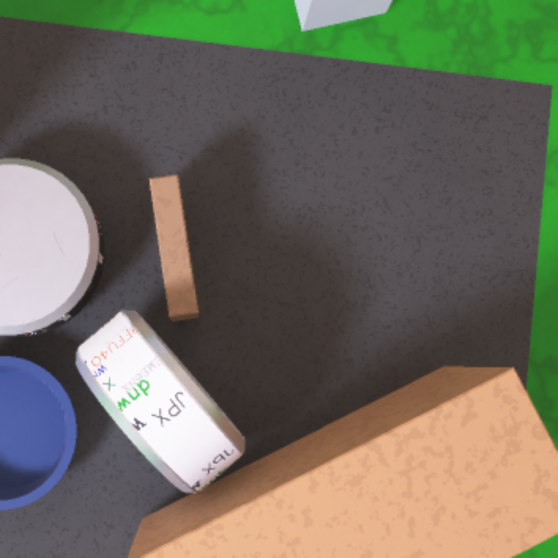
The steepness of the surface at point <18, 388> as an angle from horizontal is 0°.
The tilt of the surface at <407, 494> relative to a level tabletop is 0°.
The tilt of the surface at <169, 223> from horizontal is 0°.
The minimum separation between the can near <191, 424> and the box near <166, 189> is 1 centimetre.
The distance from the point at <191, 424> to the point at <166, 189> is 11 centimetres.
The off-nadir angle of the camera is 8°.
